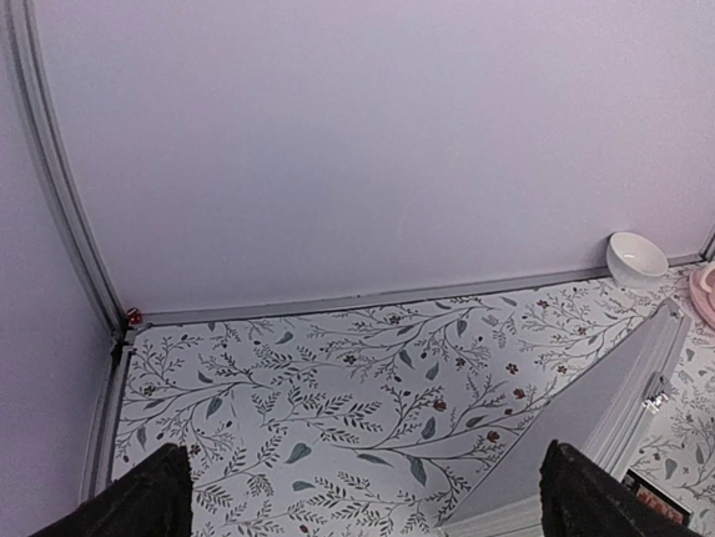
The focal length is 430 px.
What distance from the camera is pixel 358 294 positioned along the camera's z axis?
63.1 cm

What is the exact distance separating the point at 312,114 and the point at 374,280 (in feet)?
0.89

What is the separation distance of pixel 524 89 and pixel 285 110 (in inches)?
11.41

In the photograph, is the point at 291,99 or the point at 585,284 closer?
the point at 291,99

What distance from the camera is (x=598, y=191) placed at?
59.0 centimetres

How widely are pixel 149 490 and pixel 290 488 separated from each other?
37.5 cm

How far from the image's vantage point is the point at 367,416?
47.3cm

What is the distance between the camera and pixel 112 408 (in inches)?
17.87

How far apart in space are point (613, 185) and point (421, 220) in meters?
0.33

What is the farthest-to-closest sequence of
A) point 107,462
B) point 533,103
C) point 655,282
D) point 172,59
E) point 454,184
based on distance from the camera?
point 655,282
point 454,184
point 533,103
point 107,462
point 172,59

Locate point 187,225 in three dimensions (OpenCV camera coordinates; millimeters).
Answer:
(-216, -54, 511)

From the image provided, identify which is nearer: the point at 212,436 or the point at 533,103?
the point at 212,436

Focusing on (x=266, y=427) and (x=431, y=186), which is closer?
(x=266, y=427)

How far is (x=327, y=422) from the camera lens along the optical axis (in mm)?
464

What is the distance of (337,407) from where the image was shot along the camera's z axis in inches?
18.93

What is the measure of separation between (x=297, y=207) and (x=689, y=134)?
654 mm

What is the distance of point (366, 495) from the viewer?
15.71 inches

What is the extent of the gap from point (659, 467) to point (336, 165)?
55.5cm

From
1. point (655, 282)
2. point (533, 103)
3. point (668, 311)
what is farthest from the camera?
point (655, 282)

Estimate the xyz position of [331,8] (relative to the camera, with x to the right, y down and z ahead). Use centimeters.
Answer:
(-2.7, -26.2, 37.3)

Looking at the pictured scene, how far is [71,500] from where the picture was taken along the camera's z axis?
375 mm

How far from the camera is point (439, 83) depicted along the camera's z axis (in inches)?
17.55

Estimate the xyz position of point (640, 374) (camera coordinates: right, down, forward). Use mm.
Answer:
(186, 71, 232)
